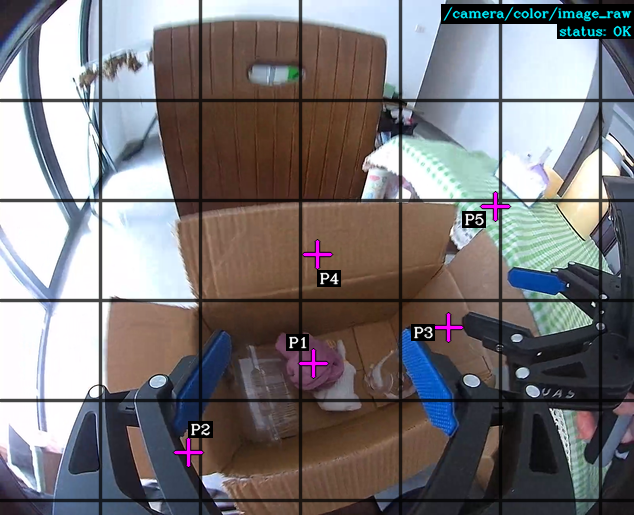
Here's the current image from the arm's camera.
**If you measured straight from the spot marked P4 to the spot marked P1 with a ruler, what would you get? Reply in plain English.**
The spot marked P4 and the spot marked P1 sit about 13.5 cm from each other.

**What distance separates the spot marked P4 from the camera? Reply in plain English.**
Looking through the camera, the spot marked P4 is about 22.6 cm away.

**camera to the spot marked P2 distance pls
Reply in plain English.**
The camera's distance to the spot marked P2 comes out to 12.4 cm.

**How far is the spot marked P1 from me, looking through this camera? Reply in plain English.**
The spot marked P1 lies at roughly 27.5 cm from the camera.

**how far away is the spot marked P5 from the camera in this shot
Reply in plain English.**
The spot marked P5 lies at roughly 25.8 cm from the camera.

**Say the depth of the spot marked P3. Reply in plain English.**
The spot marked P3 sits 28.7 cm from the camera.

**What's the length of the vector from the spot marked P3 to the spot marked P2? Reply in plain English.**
The distance separating the spot marked P3 and the spot marked P2 is roughly 32.6 cm.

